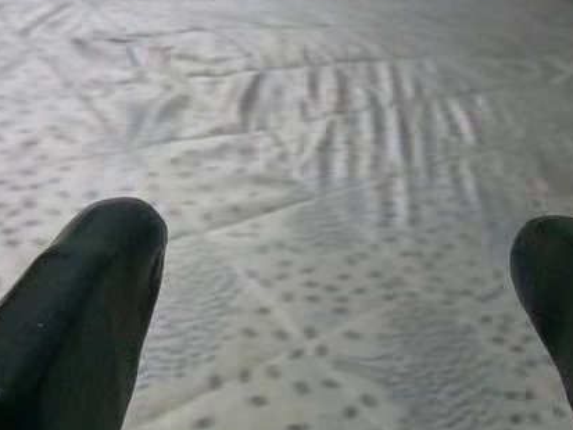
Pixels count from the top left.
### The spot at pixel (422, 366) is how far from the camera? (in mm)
317 mm

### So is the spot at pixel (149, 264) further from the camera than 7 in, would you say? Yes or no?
no

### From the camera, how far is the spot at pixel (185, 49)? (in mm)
583 mm

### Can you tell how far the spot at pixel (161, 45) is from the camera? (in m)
0.581 m

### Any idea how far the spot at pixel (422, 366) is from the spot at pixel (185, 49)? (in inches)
16.3 in

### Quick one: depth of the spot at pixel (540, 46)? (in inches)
37.4 in

